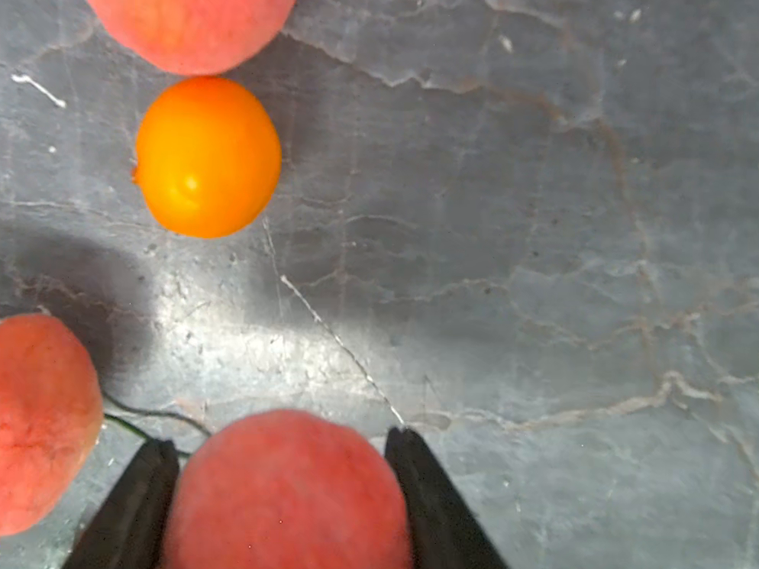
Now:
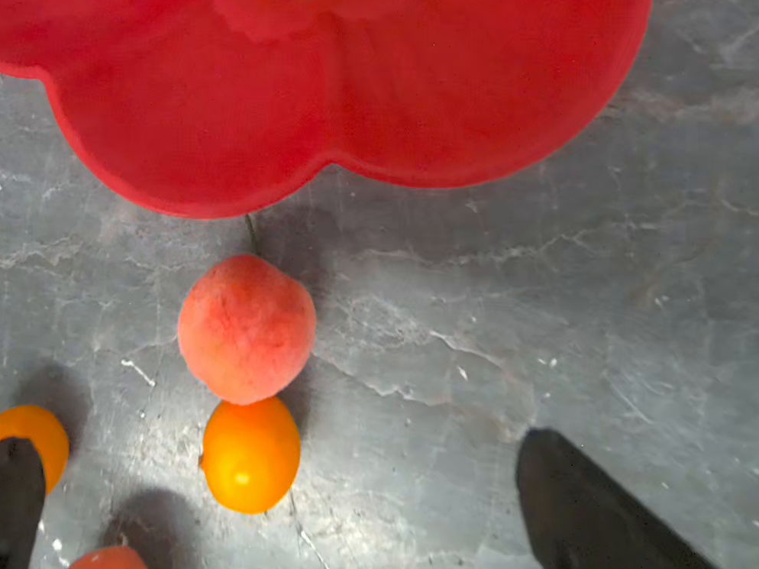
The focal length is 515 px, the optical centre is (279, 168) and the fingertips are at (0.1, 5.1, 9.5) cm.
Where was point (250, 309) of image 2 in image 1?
out of view
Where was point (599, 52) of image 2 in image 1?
out of view
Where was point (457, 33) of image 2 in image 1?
out of view
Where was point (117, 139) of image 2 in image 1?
out of view
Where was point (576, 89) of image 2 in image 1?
out of view
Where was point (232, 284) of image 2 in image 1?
out of view
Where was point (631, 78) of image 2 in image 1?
out of view
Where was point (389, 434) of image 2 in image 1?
[401, 139]
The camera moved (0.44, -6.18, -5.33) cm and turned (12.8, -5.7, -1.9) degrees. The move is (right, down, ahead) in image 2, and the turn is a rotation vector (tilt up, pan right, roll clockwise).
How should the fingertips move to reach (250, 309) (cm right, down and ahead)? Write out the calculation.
Same point in image 1: out of view, so can't triangulate
Estimated depth ~ 14.8 cm
Right of the camera ~ -0.8 cm
Down from the camera ~ 3.8 cm
From the fingertips = (right, down, depth) - fingertips = (-0.8, 3.8, 14.8) - (0.1, 5.1, 9.5) = (-0.9, -1.3, 5.3) cm
Would the fingertips close on that exact spot? no
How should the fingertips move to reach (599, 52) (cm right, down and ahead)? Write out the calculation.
Same point in image 1: out of view, so can't triangulate
Estimated depth ~ 12.3 cm
Right of the camera ~ 7.7 cm
Down from the camera ~ -2.6 cm
From the fingertips = (right, down, depth) - fingertips = (7.7, -2.6, 12.3) - (0.1, 5.1, 9.5) = (7.6, -7.7, 2.8) cm
Would the fingertips close on that exact spot? no
